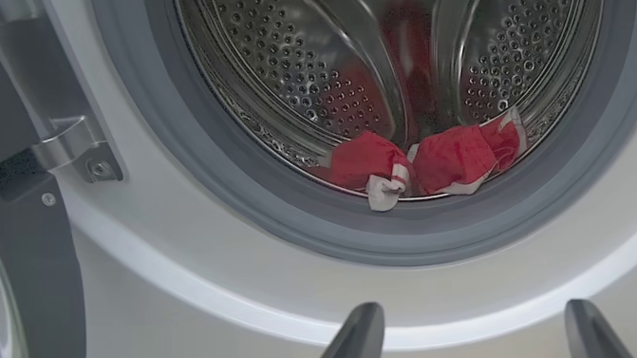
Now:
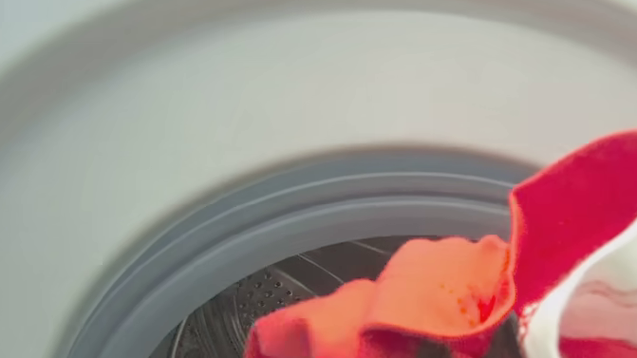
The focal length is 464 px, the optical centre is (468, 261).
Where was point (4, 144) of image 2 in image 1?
out of view
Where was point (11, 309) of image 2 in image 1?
out of view
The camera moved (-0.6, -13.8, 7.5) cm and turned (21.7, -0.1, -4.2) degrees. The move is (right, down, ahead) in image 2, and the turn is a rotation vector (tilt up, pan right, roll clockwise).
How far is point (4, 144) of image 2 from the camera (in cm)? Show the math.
Match in image 1: out of view, so can't triangulate
Estimated depth ≈ 13.8 cm
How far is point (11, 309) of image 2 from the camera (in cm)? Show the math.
Match in image 1: out of view, so can't triangulate
Estimated depth ≈ 15.5 cm
